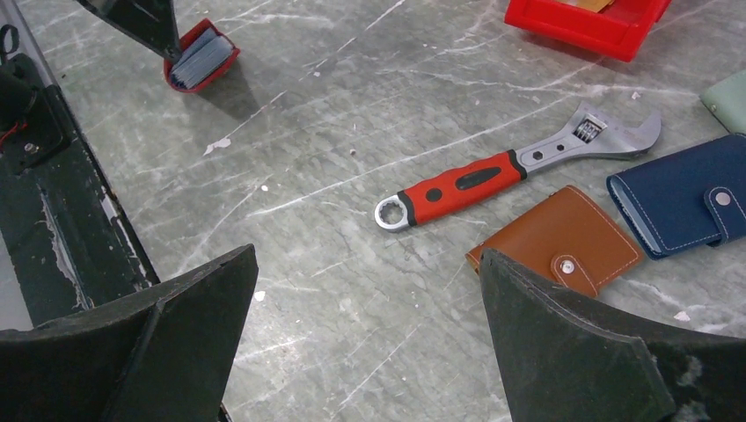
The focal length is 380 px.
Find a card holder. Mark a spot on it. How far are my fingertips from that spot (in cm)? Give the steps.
Where the fingertips would meet: pixel (365, 257), depth ≈ 14.9 cm
Card holder: pixel (679, 193), depth ≈ 28.4 cm
Ahead = object depth - fingertip depth = 28.4 - 14.9 = 13.5 cm
Right of the fingertips ≈ 23.1 cm
Down from the fingertips ≈ -3.0 cm
Straight-line distance = √(ahead² + right² + down²) = √(13.5² + 23.1² + (-3.0)²) = 26.9 cm
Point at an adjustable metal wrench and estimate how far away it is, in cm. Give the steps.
Pixel: (594, 135)
Edges: (382, 200), (659, 114)
Apparent span = √((659 - 382)² + (200 - 114)²) = 290 px
Real span ≈ 24.6 cm
Distance = focal length × real span / apparent span = 380 × 24.6 / 290 = 32.2 cm
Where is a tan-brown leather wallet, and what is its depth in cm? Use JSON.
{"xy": [563, 239], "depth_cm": 29.0}
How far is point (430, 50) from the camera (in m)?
0.406
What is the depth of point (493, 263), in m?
0.131
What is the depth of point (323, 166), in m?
0.379
